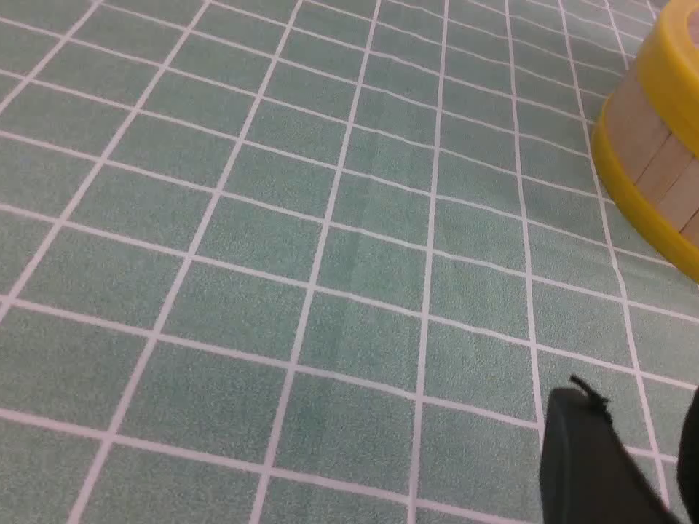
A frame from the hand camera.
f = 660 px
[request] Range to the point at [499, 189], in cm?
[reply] Estimated at 33.4 centimeters.
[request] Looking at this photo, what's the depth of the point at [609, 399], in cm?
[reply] Looks like 25.3 centimeters.
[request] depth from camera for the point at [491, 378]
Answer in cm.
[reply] 24.7 centimeters or so.
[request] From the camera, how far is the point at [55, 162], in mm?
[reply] Somewhere near 266 millimeters.
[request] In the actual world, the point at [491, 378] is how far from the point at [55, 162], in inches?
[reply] About 7.5 inches, straight-line.
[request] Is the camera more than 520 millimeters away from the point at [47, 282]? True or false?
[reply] false
